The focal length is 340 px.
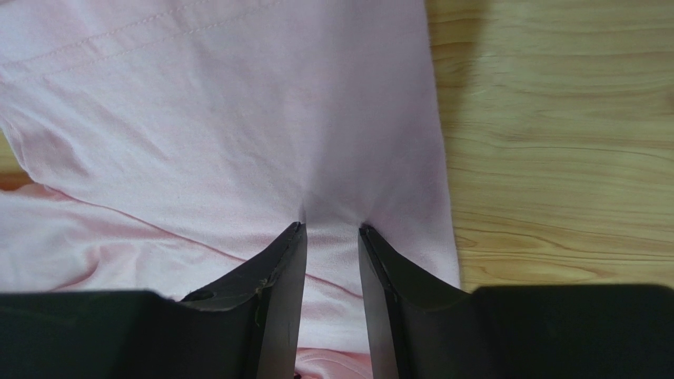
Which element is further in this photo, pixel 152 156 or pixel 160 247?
pixel 160 247

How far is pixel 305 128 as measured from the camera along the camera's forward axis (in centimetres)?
11.9

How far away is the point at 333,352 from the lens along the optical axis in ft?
0.744

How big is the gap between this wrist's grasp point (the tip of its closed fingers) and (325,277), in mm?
41

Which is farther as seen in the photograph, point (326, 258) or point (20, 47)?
point (326, 258)

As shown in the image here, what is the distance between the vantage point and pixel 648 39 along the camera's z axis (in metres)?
0.081

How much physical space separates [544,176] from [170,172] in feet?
0.478

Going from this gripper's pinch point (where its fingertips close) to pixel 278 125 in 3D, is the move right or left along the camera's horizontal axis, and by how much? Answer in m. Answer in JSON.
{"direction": "left", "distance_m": 0.019}

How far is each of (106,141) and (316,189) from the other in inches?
3.65

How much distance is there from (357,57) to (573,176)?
0.080 meters

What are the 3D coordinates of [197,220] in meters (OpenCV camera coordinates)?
(-0.067, 0.016, 0.166)

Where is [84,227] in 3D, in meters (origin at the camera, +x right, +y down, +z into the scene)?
(-0.141, 0.022, 0.191)

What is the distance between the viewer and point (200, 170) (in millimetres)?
143

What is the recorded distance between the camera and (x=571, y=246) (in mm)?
131

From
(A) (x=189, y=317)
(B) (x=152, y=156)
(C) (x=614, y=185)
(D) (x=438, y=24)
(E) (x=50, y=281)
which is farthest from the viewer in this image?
(E) (x=50, y=281)

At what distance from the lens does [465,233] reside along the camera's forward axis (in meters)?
0.138

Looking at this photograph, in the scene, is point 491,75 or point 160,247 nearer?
point 491,75

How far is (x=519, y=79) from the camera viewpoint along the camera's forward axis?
93mm

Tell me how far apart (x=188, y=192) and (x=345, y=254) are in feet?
0.255

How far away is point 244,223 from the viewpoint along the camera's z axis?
16.2 centimetres

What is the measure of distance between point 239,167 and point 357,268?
0.245 feet

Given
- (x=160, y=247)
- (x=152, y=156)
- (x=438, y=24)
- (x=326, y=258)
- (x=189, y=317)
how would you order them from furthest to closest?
(x=160, y=247), (x=326, y=258), (x=152, y=156), (x=438, y=24), (x=189, y=317)

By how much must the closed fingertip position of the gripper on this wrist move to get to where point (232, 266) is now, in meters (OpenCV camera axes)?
(-0.055, 0.026, 0.040)

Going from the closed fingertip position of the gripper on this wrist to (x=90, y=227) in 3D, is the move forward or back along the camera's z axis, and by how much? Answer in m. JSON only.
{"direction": "forward", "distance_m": 0.040}

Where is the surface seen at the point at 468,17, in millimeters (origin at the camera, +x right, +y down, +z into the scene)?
(35, -43, 85)

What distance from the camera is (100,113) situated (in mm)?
134

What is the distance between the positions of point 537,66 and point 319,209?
92 mm
